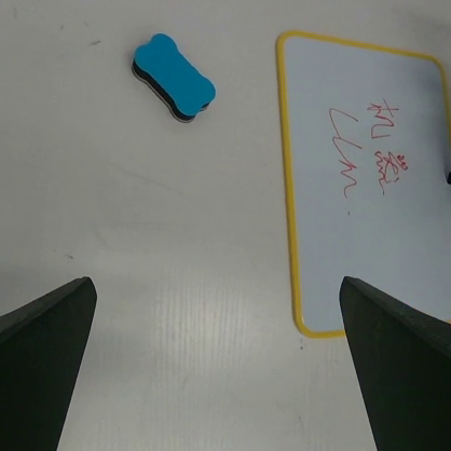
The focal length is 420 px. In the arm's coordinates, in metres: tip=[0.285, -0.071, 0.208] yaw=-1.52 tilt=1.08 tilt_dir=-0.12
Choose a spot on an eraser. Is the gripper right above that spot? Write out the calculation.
Eraser: pixel (161, 66)
Going straight down, the gripper lands at: (141, 298)
Gap right in the picture ≈ 0.007 m
Gap up in the picture ≈ 0.192 m
Picture right, in the arm's axes = (cos(yaw), sin(yaw)) = (cos(-1.52), sin(-1.52)) = (0.051, -0.999)
Picture up, in the arm's axes = (-sin(yaw), cos(yaw)) = (0.999, 0.051)
Move = gap right × picture right + gap up × picture up = 0.007 × (0.051, -0.999) + 0.192 × (0.999, 0.051) = (0.192, 0.003) m
New position = tip + move = (0.285, -0.071) + (0.192, 0.003) = (0.477, -0.068) m
Distance to move = √(0.192² + 0.003²) = 0.192 m
Lined up (within 0.02 m)? 0.192 ≥ 0.02, so no
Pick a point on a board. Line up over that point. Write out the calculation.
Board: pixel (374, 212)
Going straight down, the gripper lands at: (141, 298)
Gap right in the picture ≈ 0.227 m
Gap up in the picture ≈ 0.087 m
Picture right, in the arm's axes = (cos(yaw), sin(yaw)) = (cos(-1.52), sin(-1.52)) = (0.051, -0.999)
Picture up, in the arm's axes = (-sin(yaw), cos(yaw)) = (0.999, 0.051)
Move = gap right × picture right + gap up × picture up = 0.227 × (0.051, -0.999) + 0.087 × (0.999, 0.051) = (0.098, -0.222) m
New position = tip + move = (0.285, -0.071) + (0.098, -0.222) = (0.383, -0.293) m
Distance to move = √(0.098² + (-0.222)²) = 0.243 m
Already lined up (within 0.02 m)? 0.243 ≥ 0.02, so no
